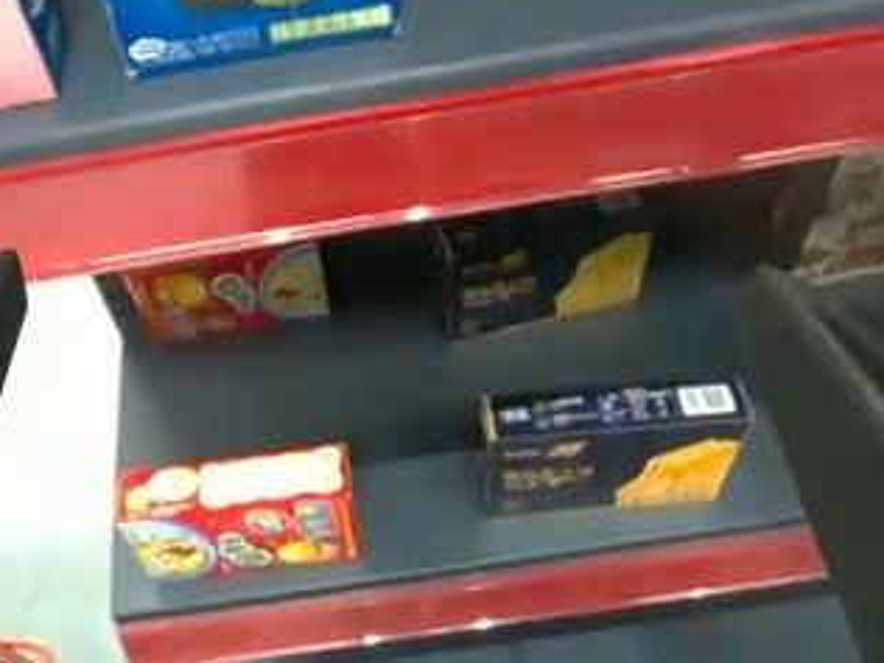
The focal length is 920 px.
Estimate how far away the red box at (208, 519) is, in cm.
65.4
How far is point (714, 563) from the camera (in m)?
0.691
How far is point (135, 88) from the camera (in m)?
0.311
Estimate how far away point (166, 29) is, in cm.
29.8
